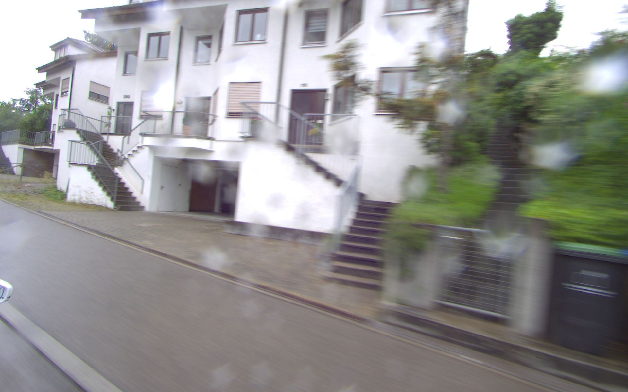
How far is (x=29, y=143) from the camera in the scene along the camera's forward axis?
109 feet

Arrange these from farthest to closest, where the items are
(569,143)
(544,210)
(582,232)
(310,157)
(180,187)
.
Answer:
(180,187) > (310,157) > (569,143) > (544,210) > (582,232)

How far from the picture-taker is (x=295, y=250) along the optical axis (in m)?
7.56

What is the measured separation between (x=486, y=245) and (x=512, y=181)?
2401mm

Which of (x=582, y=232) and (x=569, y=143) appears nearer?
(x=582, y=232)

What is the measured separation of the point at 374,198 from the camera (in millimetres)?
9348

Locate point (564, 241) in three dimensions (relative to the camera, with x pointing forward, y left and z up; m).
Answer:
(3.95, -3.05, -0.43)

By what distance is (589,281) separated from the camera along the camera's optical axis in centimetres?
322

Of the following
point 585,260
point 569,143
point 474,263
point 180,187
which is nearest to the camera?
point 585,260

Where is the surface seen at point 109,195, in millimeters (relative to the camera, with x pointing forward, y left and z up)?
(12910, 8236, 347)

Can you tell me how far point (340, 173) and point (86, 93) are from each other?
25.5 meters

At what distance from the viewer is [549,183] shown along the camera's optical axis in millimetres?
5868

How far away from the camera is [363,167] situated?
9.47 metres

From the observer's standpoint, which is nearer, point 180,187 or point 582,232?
point 582,232

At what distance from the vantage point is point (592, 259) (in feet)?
10.2

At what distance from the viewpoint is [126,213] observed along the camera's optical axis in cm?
1270

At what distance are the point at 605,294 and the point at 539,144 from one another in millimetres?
5467

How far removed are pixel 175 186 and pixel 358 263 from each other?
460 inches

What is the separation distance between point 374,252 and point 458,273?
1909 mm

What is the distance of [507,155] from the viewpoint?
8861 mm

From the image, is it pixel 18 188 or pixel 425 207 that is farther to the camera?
pixel 18 188

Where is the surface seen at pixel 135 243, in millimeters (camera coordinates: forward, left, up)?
(6878, 3829, -804)

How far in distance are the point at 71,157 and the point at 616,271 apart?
19475mm
